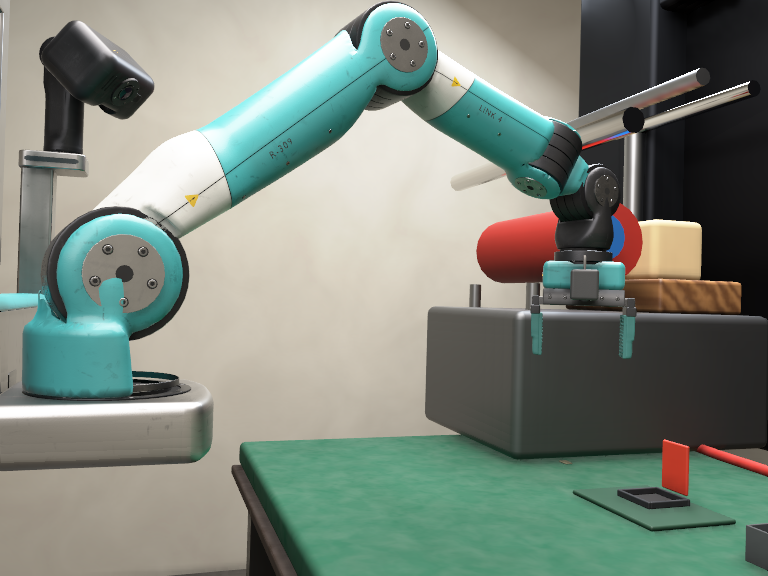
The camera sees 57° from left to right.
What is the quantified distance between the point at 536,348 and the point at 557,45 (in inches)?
105.62

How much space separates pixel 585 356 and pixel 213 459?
1.746m

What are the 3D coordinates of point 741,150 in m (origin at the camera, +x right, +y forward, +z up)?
(0.970, 1.939, 0.373)

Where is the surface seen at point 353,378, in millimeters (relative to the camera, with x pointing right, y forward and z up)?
(-125, 2917, -370)

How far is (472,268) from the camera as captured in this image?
3083mm

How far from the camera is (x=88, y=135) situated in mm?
2613

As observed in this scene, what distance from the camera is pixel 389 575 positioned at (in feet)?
2.677

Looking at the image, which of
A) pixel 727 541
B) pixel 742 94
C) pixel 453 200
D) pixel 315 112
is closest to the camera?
pixel 315 112

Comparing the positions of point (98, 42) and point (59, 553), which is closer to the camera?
point (98, 42)

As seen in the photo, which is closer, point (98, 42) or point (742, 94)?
point (98, 42)

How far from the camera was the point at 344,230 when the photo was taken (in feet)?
9.543

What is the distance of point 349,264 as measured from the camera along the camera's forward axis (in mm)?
2914

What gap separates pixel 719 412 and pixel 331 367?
5.340ft

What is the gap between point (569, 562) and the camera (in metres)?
0.873

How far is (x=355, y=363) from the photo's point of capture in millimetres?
2920

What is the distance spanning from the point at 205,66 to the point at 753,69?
188.8cm

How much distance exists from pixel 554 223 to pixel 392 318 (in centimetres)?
137.5

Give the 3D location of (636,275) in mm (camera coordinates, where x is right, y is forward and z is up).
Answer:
(664, 1879, 33)

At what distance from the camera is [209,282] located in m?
2.743

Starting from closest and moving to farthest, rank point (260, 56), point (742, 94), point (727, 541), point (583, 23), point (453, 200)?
point (727, 541)
point (742, 94)
point (583, 23)
point (260, 56)
point (453, 200)

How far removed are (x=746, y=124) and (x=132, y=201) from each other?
1820 mm

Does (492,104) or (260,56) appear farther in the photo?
(260,56)

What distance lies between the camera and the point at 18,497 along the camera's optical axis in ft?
8.318
